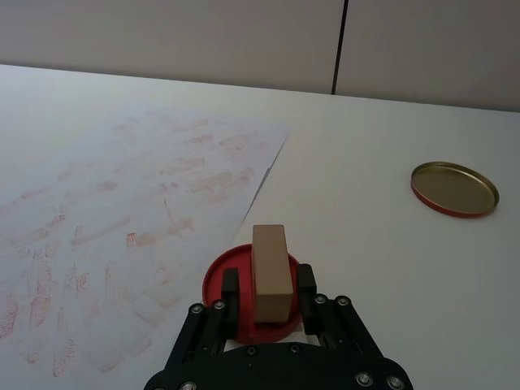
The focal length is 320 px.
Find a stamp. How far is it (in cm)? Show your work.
Position in the image: (270, 270)
Opposite edges: (269, 225), (275, 323)
Apparent size = √((275 - 269)² + (323 - 225)²) = 98 px
True size ≈ 5.1 cm
Distance = focal length × true size / apparent size = 320 × 5.1 / 98 = 16.7 cm
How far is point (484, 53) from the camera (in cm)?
34.3
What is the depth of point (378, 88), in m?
0.394
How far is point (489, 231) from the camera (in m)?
0.239
